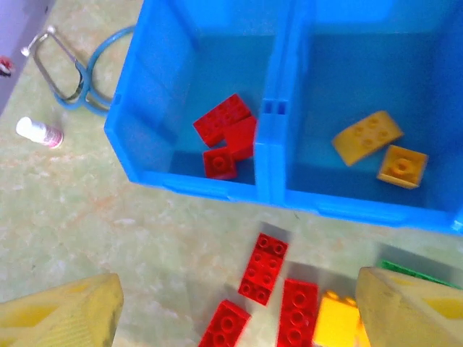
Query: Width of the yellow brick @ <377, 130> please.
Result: 3.4 cm
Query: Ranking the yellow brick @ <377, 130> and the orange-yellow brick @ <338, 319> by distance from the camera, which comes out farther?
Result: Farther: the yellow brick
